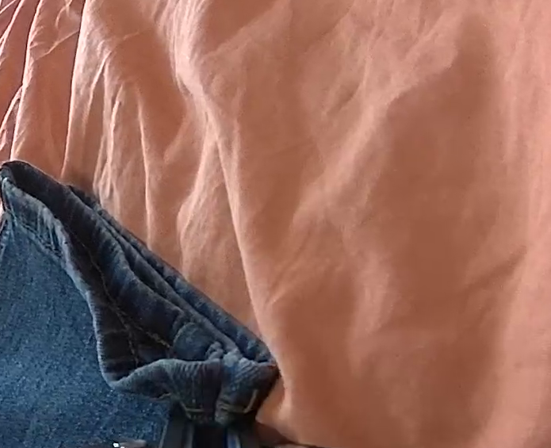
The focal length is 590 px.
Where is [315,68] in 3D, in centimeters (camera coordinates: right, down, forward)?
(1.1, -4.3, 15.9)

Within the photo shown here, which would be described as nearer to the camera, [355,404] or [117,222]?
[355,404]

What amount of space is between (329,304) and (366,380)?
19 millimetres

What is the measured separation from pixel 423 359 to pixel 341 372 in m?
0.019

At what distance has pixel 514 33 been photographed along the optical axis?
0.119m

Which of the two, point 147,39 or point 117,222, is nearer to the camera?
point 117,222

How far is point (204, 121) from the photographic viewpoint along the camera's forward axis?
0.201 metres

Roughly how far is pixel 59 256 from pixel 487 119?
0.520ft

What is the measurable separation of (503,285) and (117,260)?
12.6 cm

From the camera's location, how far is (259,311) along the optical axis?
138mm

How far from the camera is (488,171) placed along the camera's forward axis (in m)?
0.114

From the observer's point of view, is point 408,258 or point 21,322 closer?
point 408,258

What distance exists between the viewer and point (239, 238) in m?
0.155

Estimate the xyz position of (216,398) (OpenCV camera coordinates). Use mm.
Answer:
(-13, 37, 122)

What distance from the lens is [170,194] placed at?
19.6 centimetres

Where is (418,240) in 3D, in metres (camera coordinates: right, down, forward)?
(0.030, 0.003, 0.120)

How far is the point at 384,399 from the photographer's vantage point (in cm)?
11.3

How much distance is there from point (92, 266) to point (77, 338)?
0.088 ft

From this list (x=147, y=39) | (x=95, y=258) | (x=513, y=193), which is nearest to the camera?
(x=513, y=193)

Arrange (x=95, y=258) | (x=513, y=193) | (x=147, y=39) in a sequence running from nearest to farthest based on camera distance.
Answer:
(x=513, y=193)
(x=95, y=258)
(x=147, y=39)

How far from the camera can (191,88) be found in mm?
195

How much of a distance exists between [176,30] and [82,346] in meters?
0.128

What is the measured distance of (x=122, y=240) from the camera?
0.195 meters
